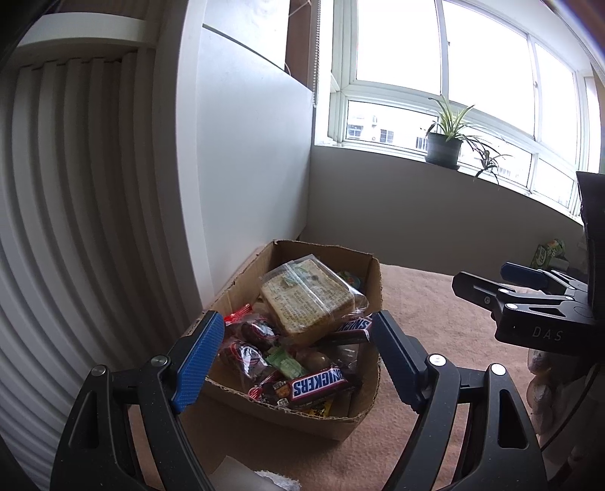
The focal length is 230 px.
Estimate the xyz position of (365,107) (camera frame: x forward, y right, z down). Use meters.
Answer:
(1.302, 0.453, -0.961)

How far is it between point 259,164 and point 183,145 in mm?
228

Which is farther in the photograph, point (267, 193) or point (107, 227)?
point (267, 193)

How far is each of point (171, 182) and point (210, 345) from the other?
0.661ft

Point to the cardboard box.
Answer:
[369,287]

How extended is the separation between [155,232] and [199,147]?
0.12m

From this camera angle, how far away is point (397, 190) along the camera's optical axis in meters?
0.77

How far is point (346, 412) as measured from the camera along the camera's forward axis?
181mm

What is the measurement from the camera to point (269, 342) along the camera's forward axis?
230 millimetres

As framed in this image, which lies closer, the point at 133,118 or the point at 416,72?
the point at 133,118

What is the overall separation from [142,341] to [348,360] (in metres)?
0.36

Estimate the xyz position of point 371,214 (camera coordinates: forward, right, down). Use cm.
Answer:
(83.5, 27.2, -13.5)

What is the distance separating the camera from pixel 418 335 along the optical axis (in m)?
0.28

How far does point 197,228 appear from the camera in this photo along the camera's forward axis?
27.1cm

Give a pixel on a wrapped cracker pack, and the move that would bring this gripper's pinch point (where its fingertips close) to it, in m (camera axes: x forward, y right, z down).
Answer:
[310,298], offset (0.116, 0.013, 0.017)

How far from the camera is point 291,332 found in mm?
223

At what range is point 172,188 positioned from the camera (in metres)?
0.22

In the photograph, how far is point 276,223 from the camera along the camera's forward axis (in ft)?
1.95

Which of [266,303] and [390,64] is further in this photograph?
[390,64]
